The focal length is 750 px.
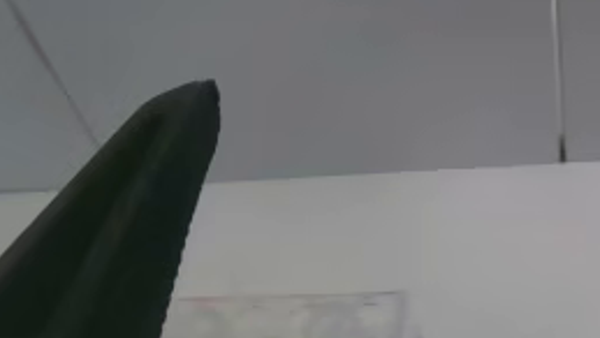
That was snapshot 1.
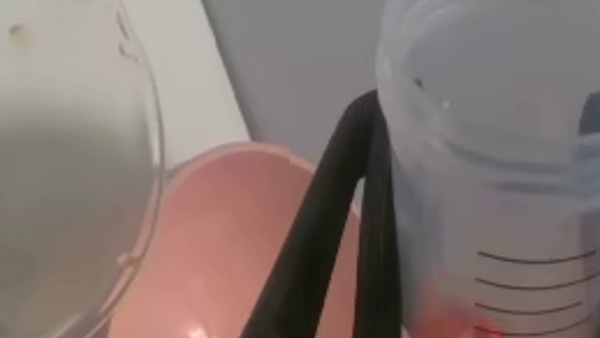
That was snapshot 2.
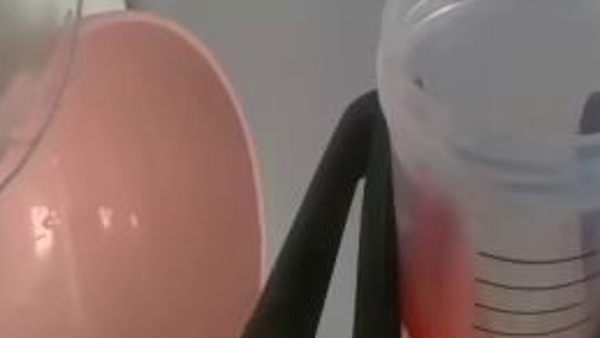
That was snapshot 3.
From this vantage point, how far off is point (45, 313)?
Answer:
Point (45, 313) sits about 252 mm away.
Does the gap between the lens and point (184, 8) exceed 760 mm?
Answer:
no
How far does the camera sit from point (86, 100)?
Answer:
It's roughly 237 mm from the lens.
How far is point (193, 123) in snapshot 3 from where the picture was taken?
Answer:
Approximately 255 mm.
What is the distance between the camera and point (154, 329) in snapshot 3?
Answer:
Roughly 273 mm from the viewpoint.
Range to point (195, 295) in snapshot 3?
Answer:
Around 275 mm.
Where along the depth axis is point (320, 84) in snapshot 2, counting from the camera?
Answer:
334 mm, roughly.
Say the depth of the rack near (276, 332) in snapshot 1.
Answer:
Roughly 487 mm from the viewpoint.
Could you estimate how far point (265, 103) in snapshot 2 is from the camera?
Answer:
Looks like 350 mm.
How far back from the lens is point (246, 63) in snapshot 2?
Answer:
Its depth is about 348 mm.
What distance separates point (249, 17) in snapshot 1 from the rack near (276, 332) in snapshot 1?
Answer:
That's roughly 225 mm.
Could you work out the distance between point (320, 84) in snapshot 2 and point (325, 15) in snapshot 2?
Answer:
They're about 31 mm apart.
